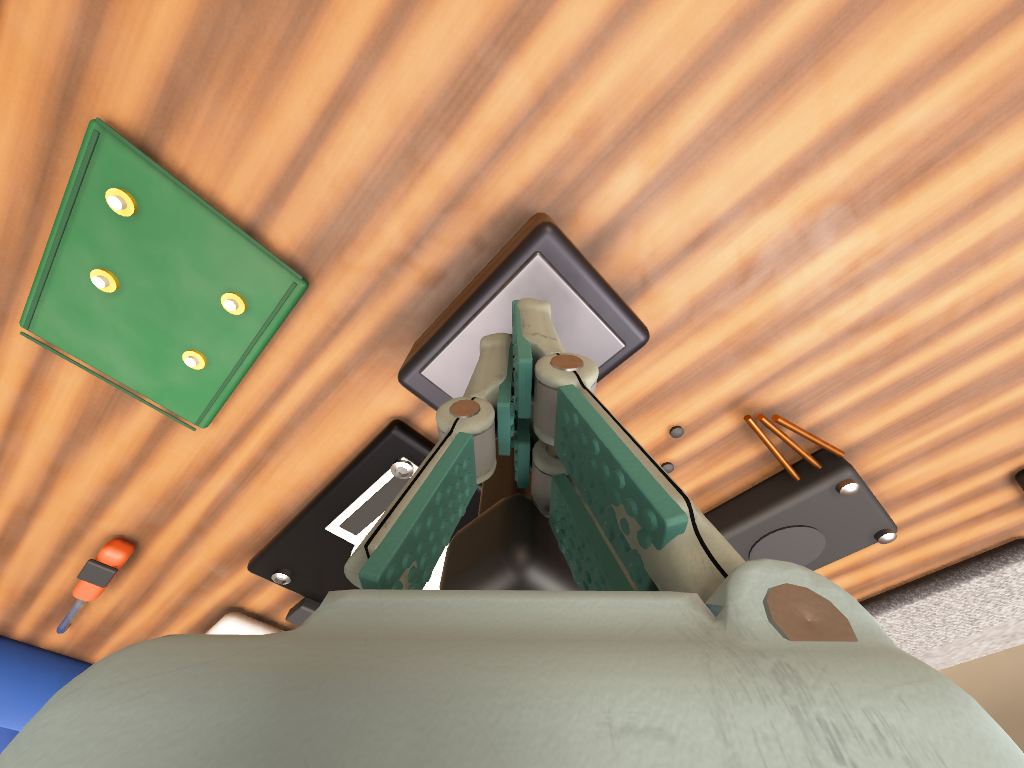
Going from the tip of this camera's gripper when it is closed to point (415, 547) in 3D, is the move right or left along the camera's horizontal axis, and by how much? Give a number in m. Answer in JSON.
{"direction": "left", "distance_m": 0.018}

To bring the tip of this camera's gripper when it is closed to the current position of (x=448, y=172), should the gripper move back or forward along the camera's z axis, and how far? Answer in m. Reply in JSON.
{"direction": "forward", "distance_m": 0.106}

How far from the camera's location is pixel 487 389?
10.4 centimetres

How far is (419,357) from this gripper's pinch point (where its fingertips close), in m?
0.12

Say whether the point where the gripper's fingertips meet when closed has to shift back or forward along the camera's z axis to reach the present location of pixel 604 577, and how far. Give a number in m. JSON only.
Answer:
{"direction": "back", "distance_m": 0.059}

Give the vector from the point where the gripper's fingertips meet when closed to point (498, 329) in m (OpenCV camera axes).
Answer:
(-0.009, -0.029, 0.091)

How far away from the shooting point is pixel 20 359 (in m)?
0.30

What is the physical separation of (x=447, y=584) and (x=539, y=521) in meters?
0.03

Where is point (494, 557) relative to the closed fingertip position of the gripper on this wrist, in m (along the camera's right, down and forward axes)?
(-0.005, 0.046, -0.037)

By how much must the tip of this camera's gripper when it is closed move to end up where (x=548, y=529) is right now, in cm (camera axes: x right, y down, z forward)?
(0.9, 4.3, -2.8)

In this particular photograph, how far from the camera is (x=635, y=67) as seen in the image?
21.1 cm

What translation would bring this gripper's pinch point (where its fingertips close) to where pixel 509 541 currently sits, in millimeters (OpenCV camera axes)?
(-1, 43, -37)

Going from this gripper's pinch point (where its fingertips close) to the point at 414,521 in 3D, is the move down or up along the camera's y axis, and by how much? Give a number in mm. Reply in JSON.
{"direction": "down", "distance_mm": 27}

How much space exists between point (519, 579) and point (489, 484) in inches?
1.83

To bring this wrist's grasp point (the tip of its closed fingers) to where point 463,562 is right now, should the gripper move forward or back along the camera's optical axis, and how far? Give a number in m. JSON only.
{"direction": "back", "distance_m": 0.030}

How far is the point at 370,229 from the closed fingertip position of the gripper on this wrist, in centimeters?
18.6

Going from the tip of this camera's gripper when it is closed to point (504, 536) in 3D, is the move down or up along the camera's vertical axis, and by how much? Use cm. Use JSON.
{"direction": "down", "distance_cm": 4.2}

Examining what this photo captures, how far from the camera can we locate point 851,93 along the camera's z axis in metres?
0.22

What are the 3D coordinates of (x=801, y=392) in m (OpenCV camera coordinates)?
(0.246, 0.007, 0.318)

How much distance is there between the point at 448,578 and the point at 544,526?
0.03 meters
